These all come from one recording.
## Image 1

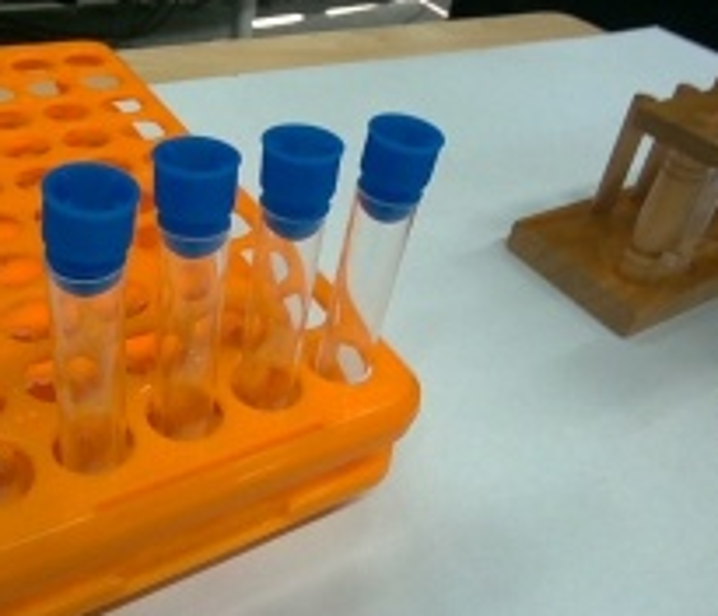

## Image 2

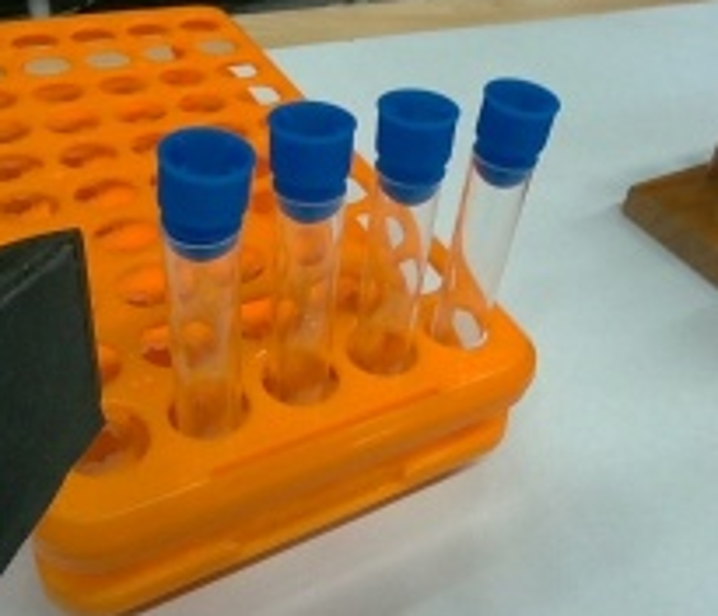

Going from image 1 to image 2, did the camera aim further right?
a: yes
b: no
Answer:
b
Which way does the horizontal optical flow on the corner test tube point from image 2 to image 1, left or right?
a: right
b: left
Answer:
b
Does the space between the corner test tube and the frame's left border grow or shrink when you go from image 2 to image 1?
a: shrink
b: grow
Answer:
a
